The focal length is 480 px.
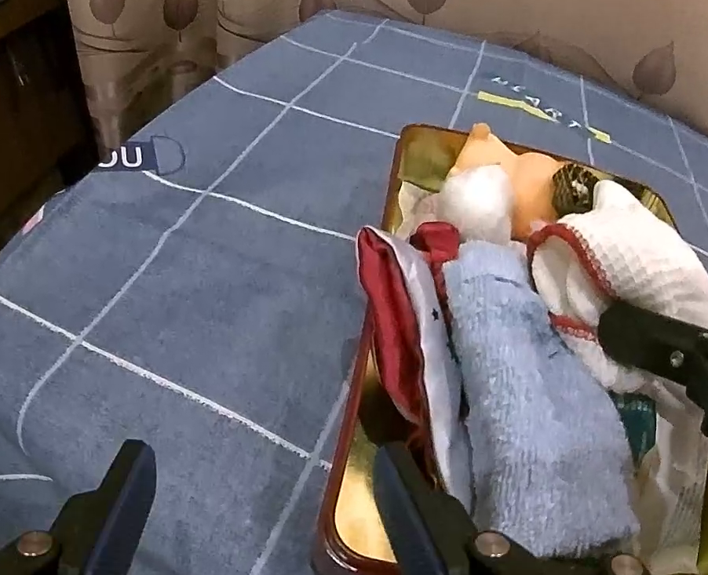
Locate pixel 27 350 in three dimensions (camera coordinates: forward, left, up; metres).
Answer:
(0.194, 0.158, -0.029)

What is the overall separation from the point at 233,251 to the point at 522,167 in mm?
160

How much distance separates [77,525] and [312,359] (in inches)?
5.79

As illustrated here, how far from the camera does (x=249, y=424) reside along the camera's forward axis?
186mm

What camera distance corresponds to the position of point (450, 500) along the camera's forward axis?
0.298 feet

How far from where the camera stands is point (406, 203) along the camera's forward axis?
0.27 metres

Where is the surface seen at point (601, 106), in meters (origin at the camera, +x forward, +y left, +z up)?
(0.453, -0.279, 0.197)

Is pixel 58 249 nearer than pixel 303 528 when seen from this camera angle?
No

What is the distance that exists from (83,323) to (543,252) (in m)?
0.21

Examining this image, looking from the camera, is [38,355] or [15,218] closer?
[38,355]

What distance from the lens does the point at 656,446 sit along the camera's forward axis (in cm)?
15.2

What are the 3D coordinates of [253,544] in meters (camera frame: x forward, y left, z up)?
(0.155, 0.033, -0.093)

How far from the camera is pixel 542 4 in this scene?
1.504ft

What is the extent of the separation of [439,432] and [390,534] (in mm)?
49

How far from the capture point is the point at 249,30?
0.58m

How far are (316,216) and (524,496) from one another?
0.20 meters

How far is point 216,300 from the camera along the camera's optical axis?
0.753 ft

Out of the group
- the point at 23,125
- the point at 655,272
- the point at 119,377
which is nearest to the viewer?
the point at 655,272

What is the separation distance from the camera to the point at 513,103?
419 millimetres

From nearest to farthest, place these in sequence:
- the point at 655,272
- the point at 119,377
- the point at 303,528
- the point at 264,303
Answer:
the point at 655,272 → the point at 303,528 → the point at 119,377 → the point at 264,303

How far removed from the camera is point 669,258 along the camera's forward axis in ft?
0.48

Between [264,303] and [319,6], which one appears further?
[319,6]

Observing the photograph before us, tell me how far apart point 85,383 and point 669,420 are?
244 millimetres
